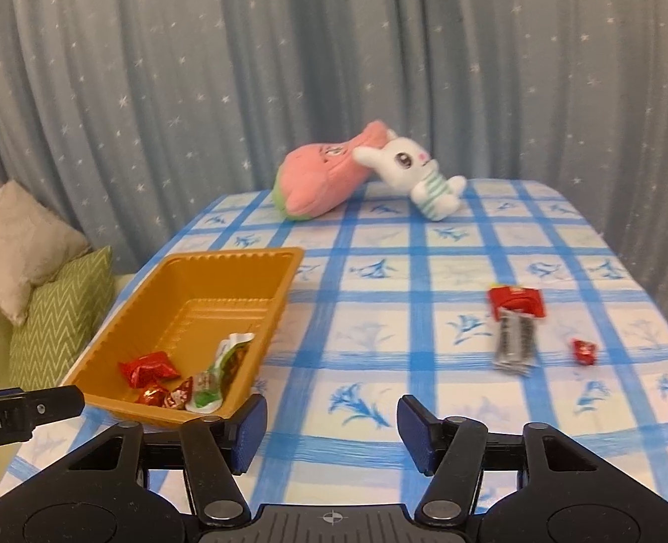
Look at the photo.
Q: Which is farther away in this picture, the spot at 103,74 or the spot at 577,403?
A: spot at 103,74
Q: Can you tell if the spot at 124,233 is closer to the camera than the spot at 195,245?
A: No
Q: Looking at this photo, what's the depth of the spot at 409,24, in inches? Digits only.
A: 25.4
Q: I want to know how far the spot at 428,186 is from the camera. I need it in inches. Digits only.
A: 23.0
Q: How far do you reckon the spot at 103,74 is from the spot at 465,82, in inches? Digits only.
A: 35.3
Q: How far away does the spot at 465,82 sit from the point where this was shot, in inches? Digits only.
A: 27.1
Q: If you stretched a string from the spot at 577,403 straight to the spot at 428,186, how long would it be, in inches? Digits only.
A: 16.0
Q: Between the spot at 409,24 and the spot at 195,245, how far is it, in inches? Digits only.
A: 24.8
